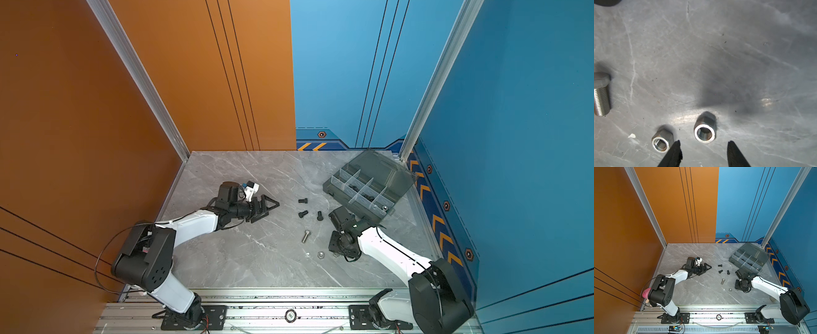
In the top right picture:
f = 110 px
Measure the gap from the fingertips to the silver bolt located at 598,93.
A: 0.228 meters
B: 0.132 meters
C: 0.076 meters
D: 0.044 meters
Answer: B
